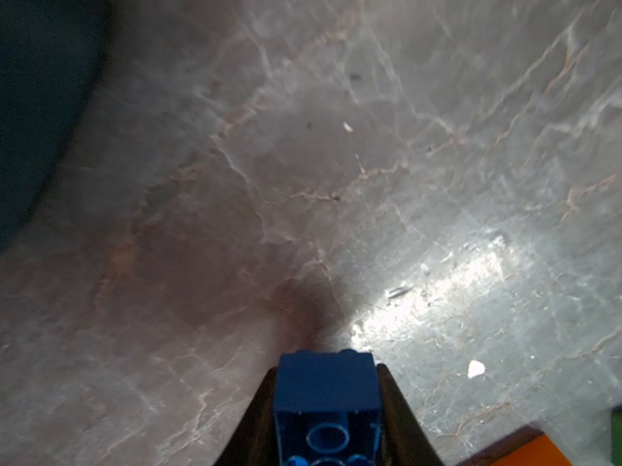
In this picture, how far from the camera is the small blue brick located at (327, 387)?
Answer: 7.8 cm.
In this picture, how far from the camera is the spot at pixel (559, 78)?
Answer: 9.6 cm.
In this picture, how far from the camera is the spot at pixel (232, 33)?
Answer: 9.8 cm.
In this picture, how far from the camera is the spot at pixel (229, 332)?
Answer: 12.4 cm.
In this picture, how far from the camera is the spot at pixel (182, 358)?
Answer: 12.7 cm.
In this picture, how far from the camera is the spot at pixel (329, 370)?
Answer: 8.4 cm.
